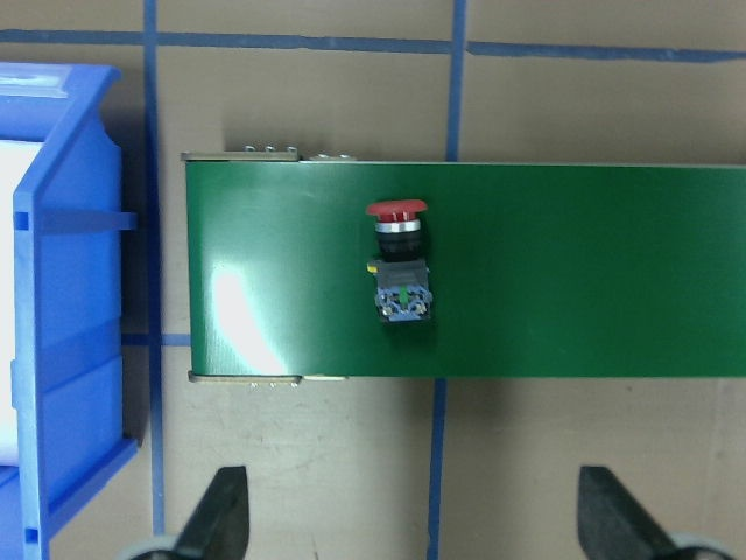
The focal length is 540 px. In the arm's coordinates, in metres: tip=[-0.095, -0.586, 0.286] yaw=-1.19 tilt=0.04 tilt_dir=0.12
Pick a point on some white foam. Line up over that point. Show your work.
White foam: pixel (16, 154)
Going straight down, the gripper lands at: (393, 340)
Gap right in the image: about -0.276 m
Gap up in the image: about 0.140 m
Image right, in the arm's axes = (cos(yaw), sin(yaw)) = (cos(-1.19), sin(-1.19)) = (0.372, -0.928)
Image up, in the arm's axes = (-sin(yaw), cos(yaw)) = (0.928, 0.372)
Move = gap right * image right + gap up * image up = -0.276 * (0.372, -0.928) + 0.140 * (0.928, 0.372) = (0.027, 0.308) m
New position = tip + move = (-0.095, -0.586) + (0.027, 0.308) = (-0.068, -0.278) m
Length of the move = sqrt(0.027^2 + 0.308^2) = 0.309 m
Lined up to begin with (within 0.02 m)? 0.309 >= 0.02, so no
